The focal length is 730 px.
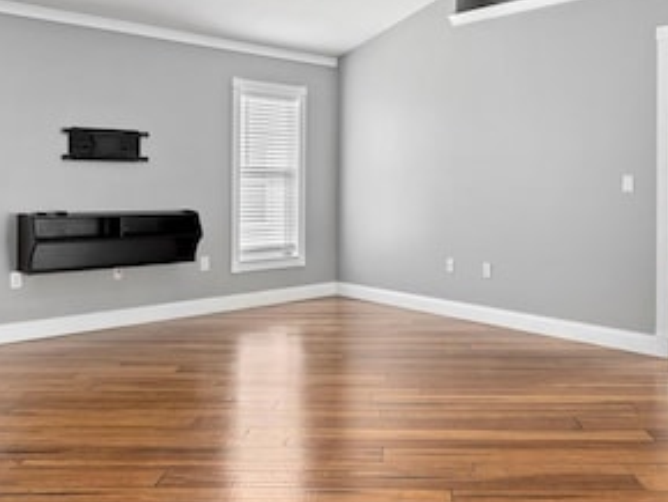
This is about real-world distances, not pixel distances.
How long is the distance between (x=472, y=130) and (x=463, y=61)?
60 centimetres

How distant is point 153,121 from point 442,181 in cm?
250

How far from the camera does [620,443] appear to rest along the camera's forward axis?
3296 millimetres

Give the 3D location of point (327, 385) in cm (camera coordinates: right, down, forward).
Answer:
(-2, 76, 432)

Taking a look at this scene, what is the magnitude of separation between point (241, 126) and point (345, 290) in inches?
76.7

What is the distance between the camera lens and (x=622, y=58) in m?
4.85

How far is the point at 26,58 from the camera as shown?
17.9 ft

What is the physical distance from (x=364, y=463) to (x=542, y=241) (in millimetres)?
2957

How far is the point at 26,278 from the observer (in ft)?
18.5

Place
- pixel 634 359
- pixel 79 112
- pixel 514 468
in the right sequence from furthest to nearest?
1. pixel 79 112
2. pixel 634 359
3. pixel 514 468

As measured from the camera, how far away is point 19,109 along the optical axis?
5.47 metres

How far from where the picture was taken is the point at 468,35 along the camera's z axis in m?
5.91

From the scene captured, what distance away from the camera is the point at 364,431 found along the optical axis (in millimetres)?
3528

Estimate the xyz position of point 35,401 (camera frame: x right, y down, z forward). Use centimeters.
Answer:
(-158, 79, 417)

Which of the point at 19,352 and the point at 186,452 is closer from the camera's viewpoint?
the point at 186,452

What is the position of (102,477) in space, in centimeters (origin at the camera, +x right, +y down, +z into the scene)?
(-91, 89, 311)

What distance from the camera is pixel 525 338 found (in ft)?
17.8

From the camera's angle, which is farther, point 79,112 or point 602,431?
point 79,112

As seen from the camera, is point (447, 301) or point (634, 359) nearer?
point (634, 359)

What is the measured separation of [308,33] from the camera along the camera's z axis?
6494 millimetres

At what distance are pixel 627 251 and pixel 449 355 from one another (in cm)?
145

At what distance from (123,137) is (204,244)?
118 cm

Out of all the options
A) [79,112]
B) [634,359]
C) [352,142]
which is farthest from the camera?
[352,142]
